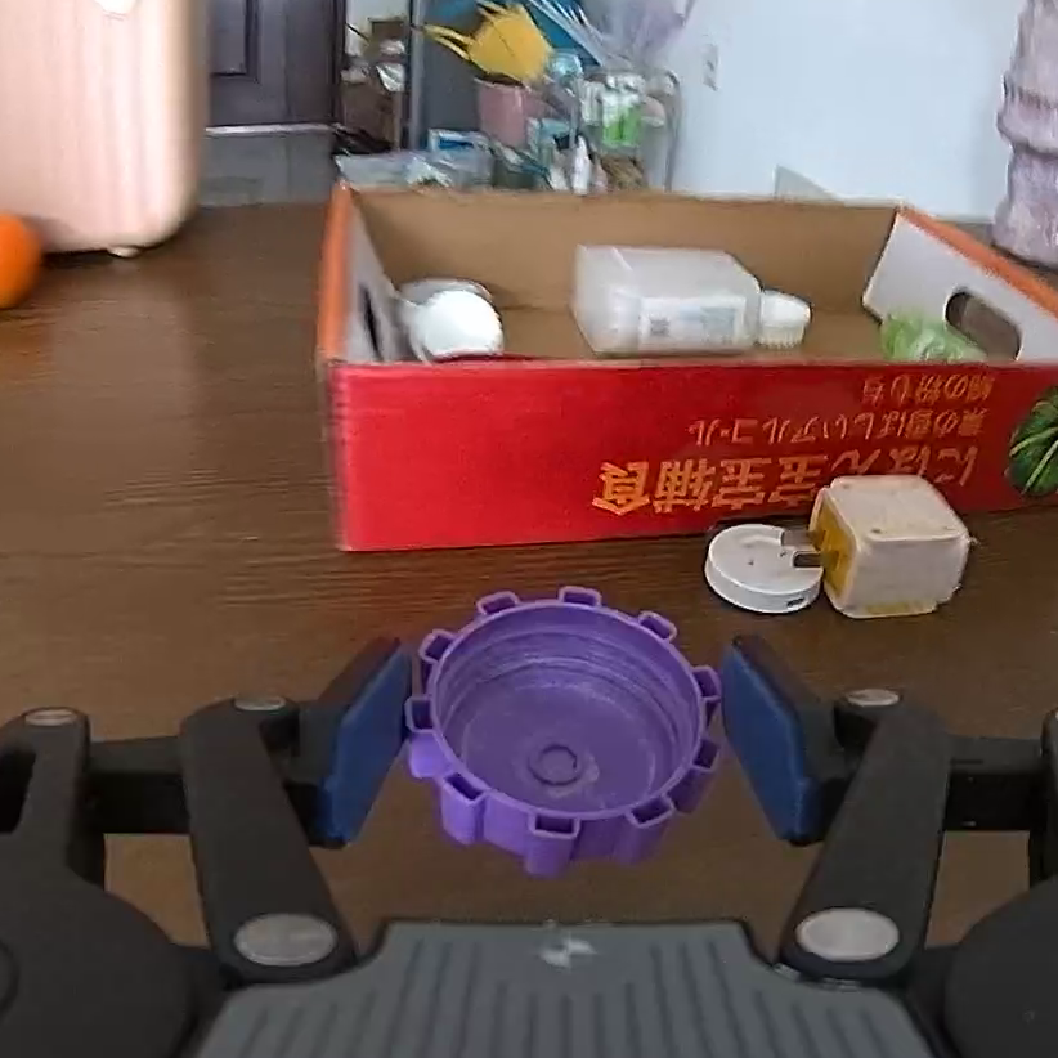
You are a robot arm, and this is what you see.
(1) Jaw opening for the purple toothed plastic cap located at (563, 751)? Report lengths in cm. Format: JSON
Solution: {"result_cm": 4.6}
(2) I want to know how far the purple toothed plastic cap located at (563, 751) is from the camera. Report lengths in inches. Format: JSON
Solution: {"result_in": 5.8}
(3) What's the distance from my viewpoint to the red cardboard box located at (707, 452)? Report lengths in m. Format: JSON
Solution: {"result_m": 0.322}
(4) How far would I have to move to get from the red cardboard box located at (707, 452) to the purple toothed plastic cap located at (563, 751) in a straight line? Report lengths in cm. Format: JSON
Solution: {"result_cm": 18.5}
